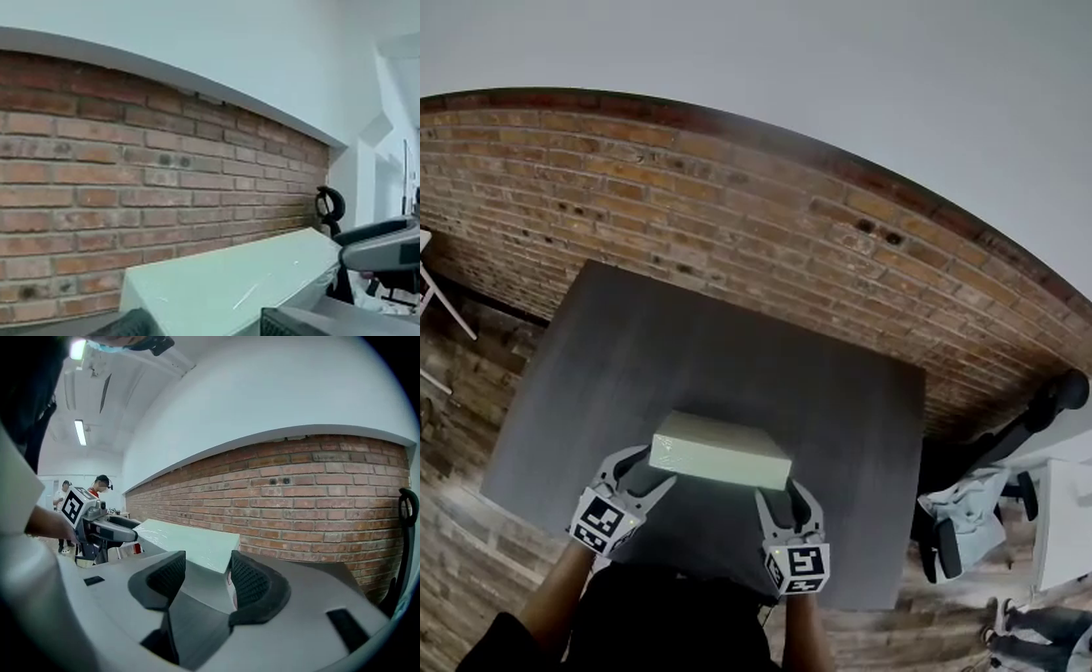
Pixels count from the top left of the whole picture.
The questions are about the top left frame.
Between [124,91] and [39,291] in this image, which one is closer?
[39,291]

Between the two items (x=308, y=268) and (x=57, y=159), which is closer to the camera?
(x=308, y=268)

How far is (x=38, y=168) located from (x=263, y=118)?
2.854ft

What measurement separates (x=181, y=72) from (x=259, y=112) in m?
0.40

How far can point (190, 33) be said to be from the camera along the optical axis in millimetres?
607

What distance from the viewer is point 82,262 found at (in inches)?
20.14

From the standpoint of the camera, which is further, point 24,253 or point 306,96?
point 306,96

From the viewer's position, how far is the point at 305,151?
3.978ft

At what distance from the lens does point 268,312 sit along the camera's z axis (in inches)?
3.36

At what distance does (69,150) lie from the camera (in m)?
0.52

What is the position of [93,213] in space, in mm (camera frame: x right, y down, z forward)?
(-309, 114, 546)

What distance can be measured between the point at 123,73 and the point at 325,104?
96.5 centimetres

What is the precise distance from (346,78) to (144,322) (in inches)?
65.51

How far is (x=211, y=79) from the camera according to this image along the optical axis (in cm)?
64.5

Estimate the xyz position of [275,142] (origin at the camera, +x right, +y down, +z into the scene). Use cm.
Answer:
(30.8, -12.3, 104.5)

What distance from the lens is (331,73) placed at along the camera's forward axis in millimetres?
1176

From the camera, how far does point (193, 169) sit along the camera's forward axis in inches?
29.71

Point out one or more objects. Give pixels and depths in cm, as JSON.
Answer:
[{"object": "box", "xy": [232, 288], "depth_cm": 10.3}]
